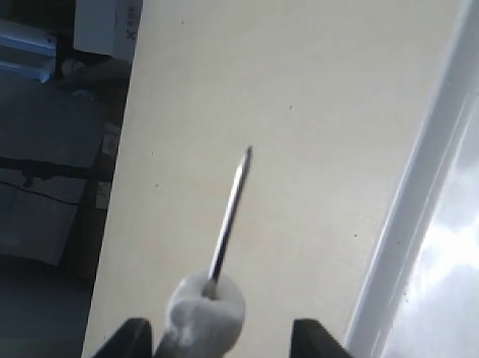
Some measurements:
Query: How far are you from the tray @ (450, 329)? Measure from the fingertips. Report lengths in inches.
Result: 5.3 in.
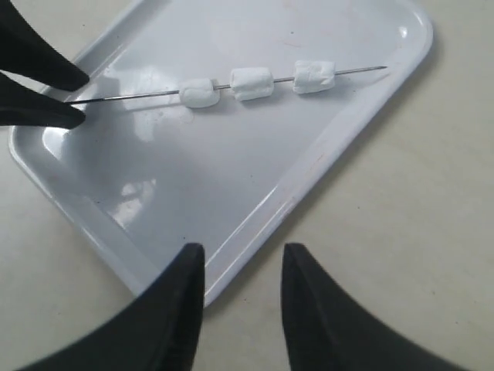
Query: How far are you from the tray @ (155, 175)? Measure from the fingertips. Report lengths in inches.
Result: 5.9 in.
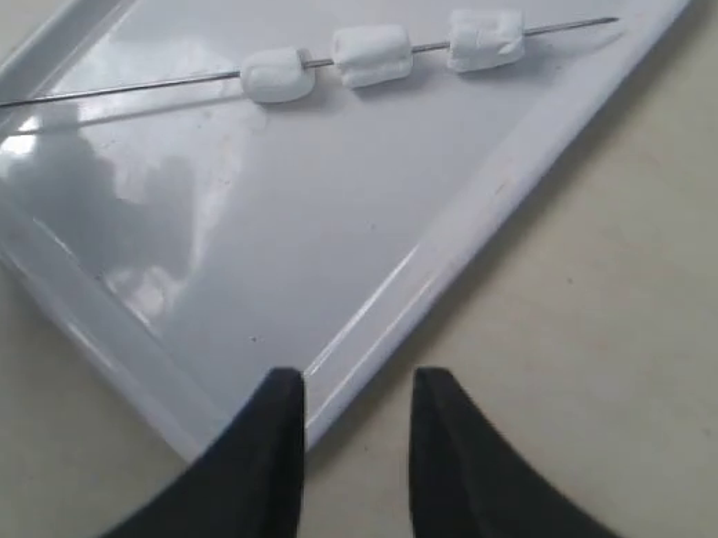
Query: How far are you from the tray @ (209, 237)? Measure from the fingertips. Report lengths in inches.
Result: 5.7 in.
